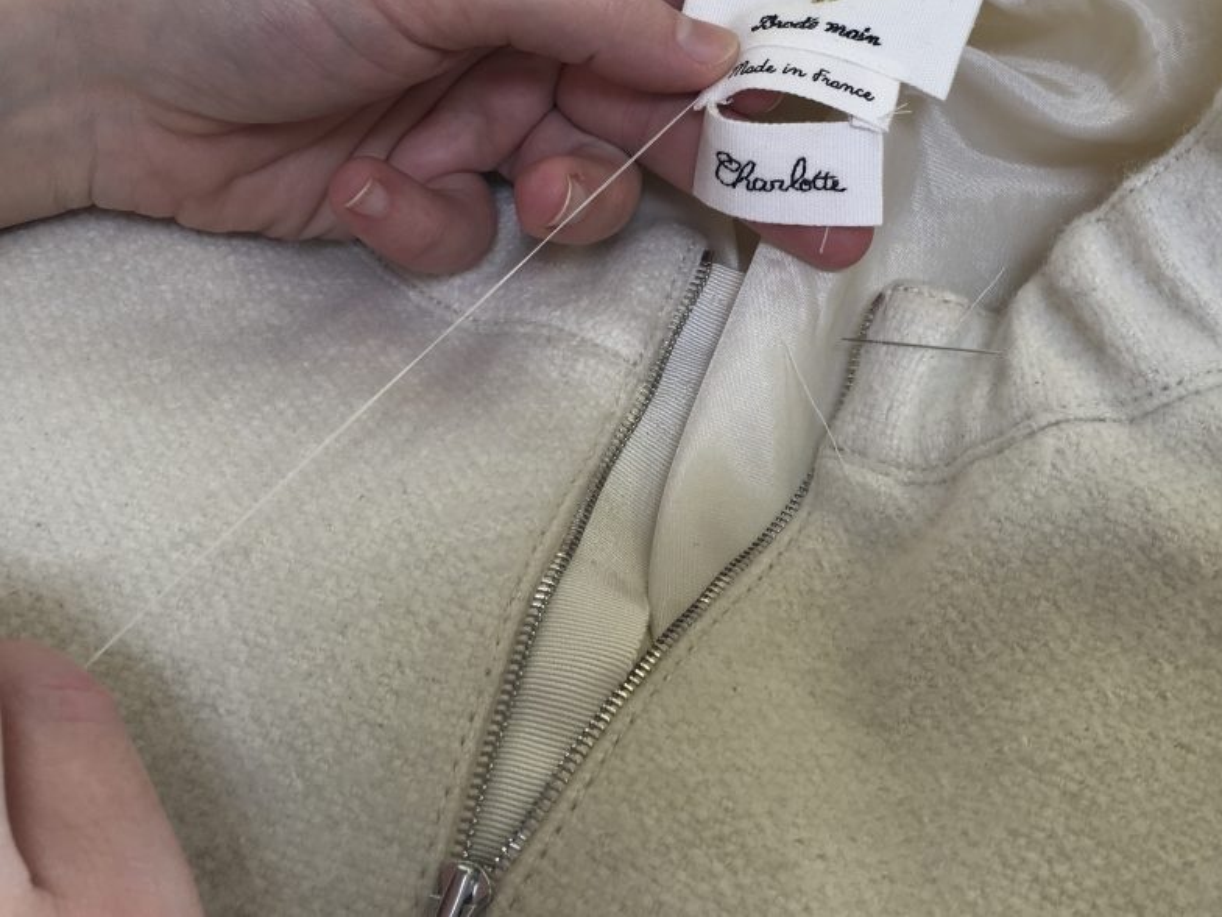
longest dimension the metal zipper teeth @ (x=560, y=565)
Report lengths in m. Just the number.
0.120

Give me the range from the camera to the metal zipper teeth @ (x=560, y=565). Report lengths in m. Just the number.
0.364

